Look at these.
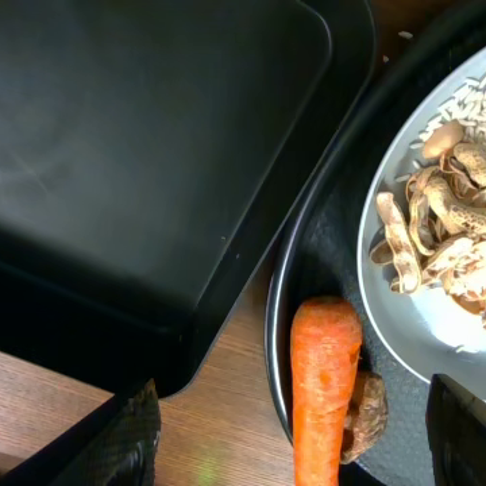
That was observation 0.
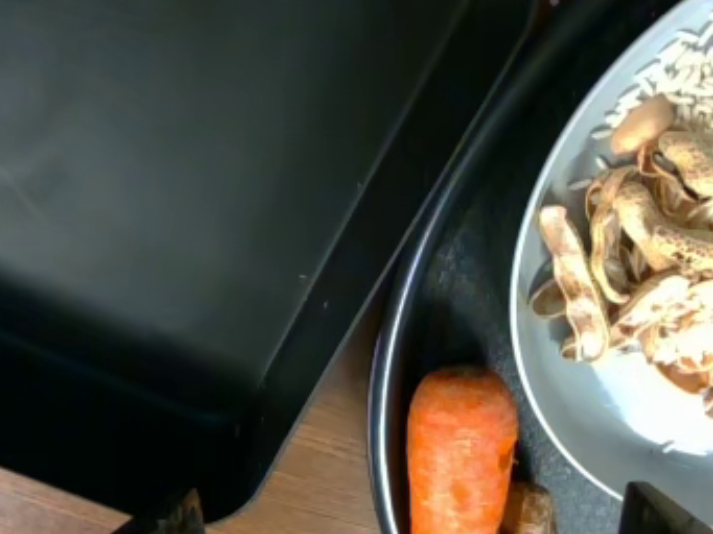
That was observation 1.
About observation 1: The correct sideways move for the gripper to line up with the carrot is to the right.
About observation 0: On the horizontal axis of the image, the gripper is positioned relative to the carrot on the left.
